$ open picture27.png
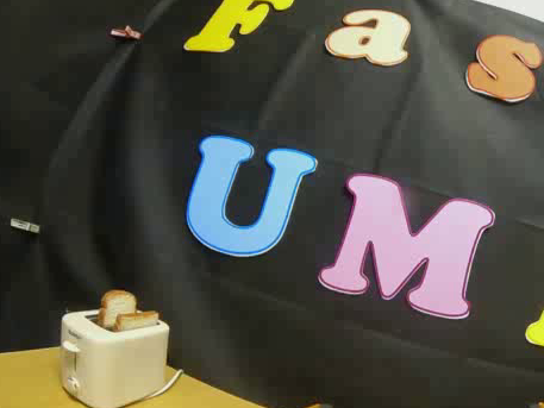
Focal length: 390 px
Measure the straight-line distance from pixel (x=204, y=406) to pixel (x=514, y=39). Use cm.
129.4 centimetres
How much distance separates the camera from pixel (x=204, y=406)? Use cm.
68.8 centimetres
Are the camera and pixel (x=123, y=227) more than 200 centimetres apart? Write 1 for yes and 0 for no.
0
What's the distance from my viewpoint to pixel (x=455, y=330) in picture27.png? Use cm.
71.1 centimetres
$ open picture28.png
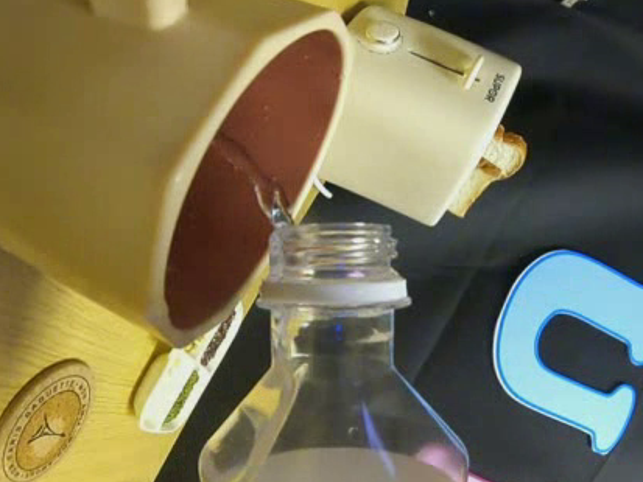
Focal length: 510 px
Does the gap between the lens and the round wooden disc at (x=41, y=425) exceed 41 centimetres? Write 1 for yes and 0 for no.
0
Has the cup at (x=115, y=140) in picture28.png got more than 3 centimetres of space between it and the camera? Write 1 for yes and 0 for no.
1
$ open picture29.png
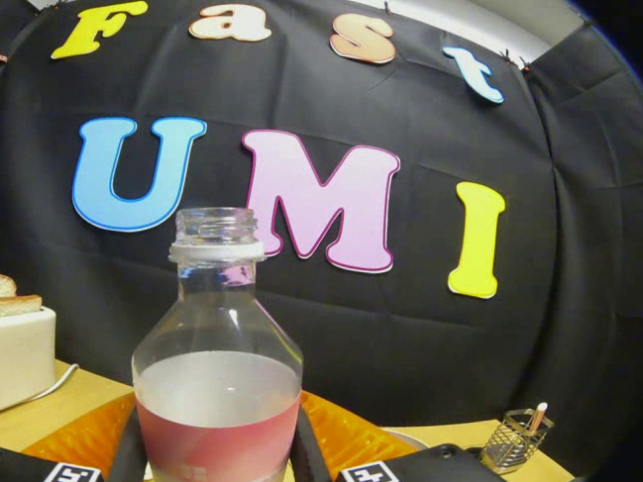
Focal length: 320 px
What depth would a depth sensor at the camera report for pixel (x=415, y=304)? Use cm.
64.4 centimetres
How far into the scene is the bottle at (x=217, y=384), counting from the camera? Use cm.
8.5 centimetres
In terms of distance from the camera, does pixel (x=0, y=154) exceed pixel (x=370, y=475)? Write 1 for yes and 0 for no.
1
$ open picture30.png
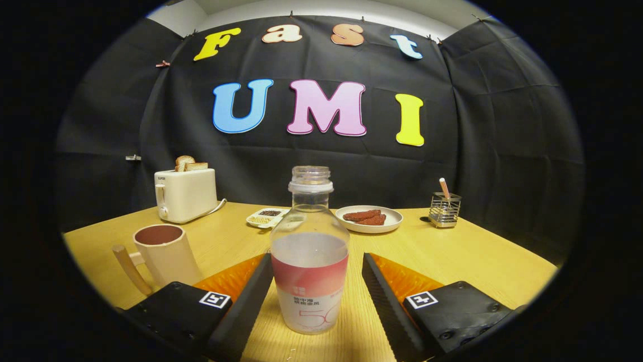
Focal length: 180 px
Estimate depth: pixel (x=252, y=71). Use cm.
73.5 centimetres
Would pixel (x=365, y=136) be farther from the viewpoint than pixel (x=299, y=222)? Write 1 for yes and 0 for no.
1
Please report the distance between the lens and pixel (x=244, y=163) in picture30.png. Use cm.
78.4 centimetres
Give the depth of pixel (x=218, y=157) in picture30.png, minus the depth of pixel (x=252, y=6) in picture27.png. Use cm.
-41.7 centimetres
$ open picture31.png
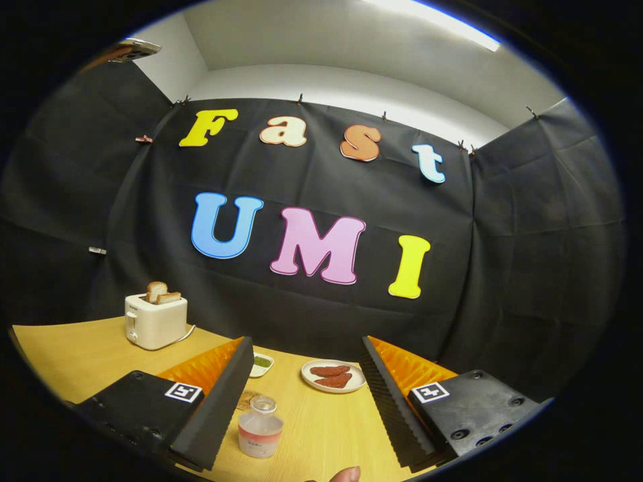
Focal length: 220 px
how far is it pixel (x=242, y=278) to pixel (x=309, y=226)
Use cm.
36.1 centimetres
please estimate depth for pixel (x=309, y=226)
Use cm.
86.6 centimetres
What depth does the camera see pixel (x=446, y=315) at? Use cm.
79.9 centimetres
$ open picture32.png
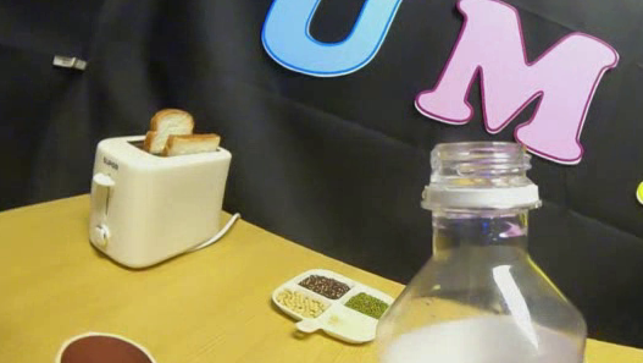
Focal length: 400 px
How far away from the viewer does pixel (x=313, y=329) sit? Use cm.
42.2 centimetres
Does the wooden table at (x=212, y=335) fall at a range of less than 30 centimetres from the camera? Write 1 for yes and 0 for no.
0
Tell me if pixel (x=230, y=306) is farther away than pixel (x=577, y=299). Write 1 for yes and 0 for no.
0
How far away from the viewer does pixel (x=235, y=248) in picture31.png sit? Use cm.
85.6 centimetres
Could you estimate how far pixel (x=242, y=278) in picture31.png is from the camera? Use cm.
83.3 centimetres
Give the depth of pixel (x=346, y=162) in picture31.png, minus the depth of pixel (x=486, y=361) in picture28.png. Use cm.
21.1 centimetres
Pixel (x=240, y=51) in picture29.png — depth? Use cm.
69.8 centimetres
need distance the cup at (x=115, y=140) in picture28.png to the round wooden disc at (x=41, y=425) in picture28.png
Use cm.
21.9 centimetres
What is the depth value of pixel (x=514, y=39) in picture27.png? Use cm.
86.3 centimetres
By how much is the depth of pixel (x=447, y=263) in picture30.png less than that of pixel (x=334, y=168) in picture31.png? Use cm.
67.5 centimetres
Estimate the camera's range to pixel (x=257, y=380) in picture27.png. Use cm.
85.2 centimetres
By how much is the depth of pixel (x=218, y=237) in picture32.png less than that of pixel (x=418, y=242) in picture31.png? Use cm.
14.5 centimetres
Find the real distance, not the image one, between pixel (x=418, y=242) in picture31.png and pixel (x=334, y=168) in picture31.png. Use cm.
52.0 centimetres
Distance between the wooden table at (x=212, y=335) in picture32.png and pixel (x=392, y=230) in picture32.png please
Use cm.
45.5 centimetres
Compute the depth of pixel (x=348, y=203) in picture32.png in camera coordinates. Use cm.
80.7 centimetres
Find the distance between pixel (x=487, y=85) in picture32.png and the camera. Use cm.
68.5 centimetres
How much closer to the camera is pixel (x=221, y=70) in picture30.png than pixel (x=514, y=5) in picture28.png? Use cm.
25.7 centimetres
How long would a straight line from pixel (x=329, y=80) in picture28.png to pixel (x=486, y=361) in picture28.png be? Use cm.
70.5 centimetres
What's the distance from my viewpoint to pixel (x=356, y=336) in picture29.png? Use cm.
62.1 centimetres
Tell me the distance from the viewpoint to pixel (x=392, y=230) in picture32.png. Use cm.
77.6 centimetres
